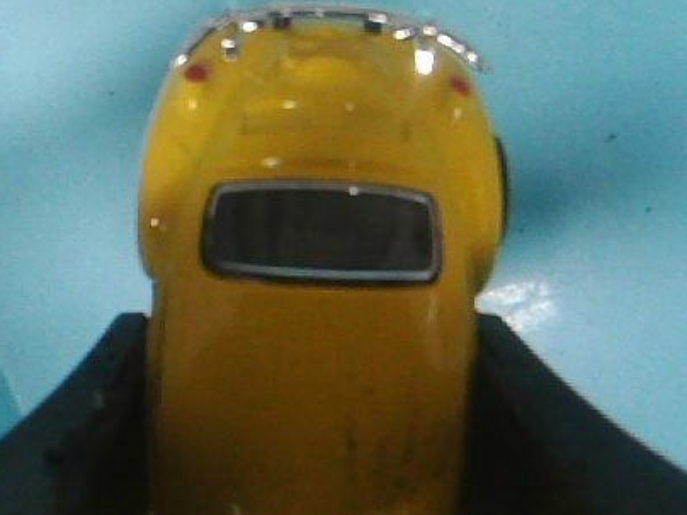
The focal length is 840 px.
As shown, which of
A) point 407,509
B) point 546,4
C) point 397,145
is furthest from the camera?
point 546,4

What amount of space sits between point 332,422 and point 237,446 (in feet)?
0.037

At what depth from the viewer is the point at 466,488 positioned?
74mm

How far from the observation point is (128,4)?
0.665 ft

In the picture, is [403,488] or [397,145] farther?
[397,145]

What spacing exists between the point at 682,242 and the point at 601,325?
28 millimetres

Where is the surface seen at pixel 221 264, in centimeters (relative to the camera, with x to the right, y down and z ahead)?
(-1.3, 0.1, 8.7)

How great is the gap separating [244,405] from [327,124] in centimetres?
3.2

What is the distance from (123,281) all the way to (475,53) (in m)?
0.104

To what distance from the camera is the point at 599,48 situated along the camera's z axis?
20.2 centimetres

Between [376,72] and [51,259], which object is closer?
[376,72]

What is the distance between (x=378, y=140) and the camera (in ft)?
0.306

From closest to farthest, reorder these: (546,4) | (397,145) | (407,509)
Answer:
(407,509), (397,145), (546,4)

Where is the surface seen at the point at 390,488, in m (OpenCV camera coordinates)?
(0.004, 0.019, 0.073)

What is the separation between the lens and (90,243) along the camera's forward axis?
8.36 inches

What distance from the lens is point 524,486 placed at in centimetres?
8.7

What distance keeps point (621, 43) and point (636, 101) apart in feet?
0.047

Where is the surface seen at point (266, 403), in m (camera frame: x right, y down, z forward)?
(-0.008, 0.015, 0.088)

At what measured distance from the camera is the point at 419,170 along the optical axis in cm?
9.3

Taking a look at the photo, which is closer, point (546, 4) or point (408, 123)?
point (408, 123)

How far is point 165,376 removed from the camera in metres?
0.090

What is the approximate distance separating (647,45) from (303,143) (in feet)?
0.459

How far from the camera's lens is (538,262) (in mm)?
210
